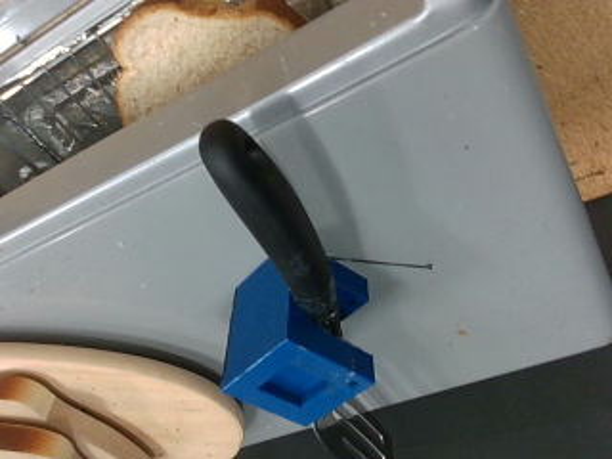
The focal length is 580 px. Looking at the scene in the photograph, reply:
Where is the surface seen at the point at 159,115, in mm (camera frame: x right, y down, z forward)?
(-57, -41, 216)

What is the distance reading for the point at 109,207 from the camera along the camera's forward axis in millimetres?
220

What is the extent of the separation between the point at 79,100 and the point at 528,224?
298mm

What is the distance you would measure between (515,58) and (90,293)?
0.625 ft

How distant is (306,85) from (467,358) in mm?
161

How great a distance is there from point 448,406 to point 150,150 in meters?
0.340

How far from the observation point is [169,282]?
0.246 m

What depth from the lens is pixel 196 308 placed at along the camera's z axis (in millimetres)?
257

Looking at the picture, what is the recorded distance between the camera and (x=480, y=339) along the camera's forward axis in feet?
0.883

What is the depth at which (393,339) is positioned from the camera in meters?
0.270

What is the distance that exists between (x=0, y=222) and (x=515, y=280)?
0.211 meters

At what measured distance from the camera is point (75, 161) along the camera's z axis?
9.09 inches

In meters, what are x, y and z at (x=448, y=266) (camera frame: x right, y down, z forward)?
(0.054, 0.016, 0.237)

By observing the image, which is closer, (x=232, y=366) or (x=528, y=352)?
(x=232, y=366)

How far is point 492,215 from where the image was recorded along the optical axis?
21.9 centimetres

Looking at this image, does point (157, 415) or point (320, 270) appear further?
point (157, 415)

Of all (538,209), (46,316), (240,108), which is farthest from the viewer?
(46,316)

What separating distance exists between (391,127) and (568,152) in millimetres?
355

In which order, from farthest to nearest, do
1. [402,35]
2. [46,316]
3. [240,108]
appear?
[46,316]
[240,108]
[402,35]

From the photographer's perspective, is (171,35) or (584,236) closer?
(584,236)

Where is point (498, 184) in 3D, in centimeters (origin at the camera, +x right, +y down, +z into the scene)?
(6.5, -1.5, 20.9)

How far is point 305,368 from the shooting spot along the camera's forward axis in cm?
20.1

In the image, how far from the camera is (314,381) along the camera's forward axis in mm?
214
